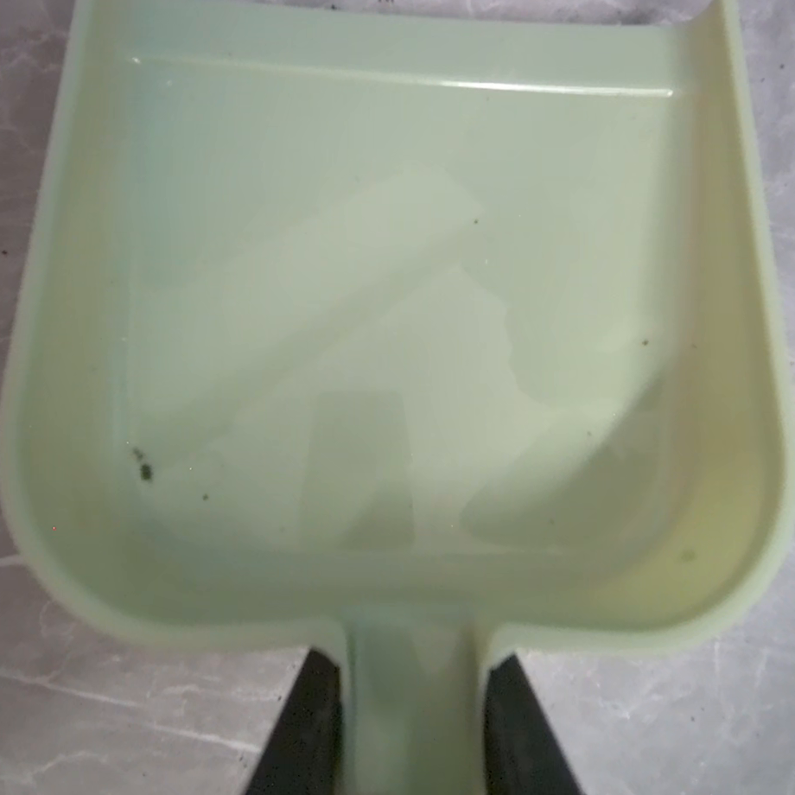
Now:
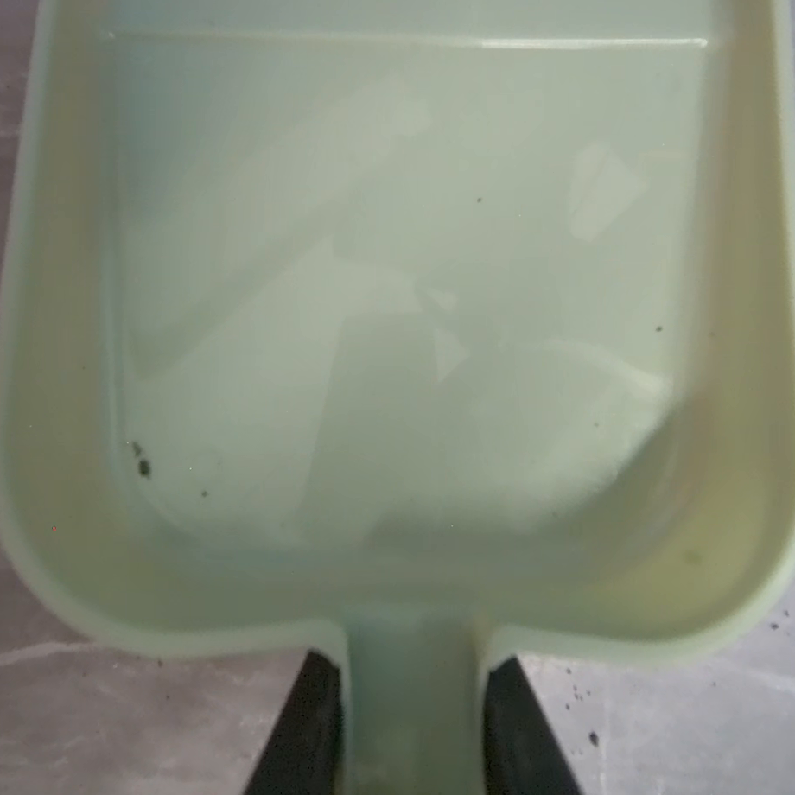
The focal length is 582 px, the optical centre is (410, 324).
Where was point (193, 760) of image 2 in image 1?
hidden
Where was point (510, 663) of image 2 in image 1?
on the gripper
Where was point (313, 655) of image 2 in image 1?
on the gripper
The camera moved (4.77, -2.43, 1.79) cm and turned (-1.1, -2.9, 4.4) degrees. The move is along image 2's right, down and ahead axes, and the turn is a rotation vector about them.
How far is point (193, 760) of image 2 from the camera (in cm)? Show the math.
In image 1: hidden, so can't triangulate
Depth ≈ 13.0 cm
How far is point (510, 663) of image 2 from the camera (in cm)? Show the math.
In image 1: it moves with the camera, so can't triangulate
Depth ≈ 8.1 cm
